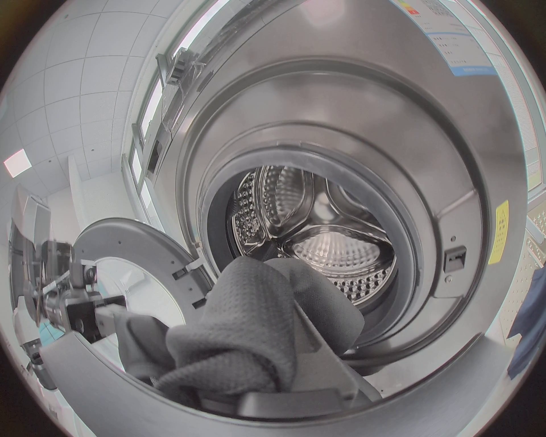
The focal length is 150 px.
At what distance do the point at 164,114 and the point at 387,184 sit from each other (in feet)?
1.027

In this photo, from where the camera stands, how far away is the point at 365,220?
0.366 meters

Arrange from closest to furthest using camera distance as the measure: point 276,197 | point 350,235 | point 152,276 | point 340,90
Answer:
point 340,90 → point 152,276 → point 350,235 → point 276,197

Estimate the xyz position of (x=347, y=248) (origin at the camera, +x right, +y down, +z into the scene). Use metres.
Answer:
(0.234, 0.096, 0.430)

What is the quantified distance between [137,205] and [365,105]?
3996 millimetres

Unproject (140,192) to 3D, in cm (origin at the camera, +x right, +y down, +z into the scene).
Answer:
(-287.5, -55.7, 248.3)

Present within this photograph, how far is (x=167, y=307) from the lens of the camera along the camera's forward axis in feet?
0.790

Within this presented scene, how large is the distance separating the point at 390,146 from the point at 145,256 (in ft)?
1.307

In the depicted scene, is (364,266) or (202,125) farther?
(364,266)

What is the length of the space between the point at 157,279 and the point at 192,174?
0.228 metres

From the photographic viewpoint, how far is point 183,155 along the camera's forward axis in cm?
19.8

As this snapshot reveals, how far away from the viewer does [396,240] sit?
9.8 centimetres

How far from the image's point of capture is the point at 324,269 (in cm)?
48.8

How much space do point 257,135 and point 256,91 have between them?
0.043 meters

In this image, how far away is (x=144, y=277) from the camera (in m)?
0.231

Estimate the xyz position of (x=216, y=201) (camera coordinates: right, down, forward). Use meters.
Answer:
(-0.085, -0.025, 0.213)

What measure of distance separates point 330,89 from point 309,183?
332mm

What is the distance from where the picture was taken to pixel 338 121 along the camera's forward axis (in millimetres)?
94

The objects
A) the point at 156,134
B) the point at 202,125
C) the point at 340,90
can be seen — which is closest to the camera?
the point at 340,90

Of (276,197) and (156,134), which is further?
(276,197)

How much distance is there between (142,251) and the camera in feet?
0.770

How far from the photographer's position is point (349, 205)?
371 millimetres

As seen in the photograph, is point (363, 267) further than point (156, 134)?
Yes
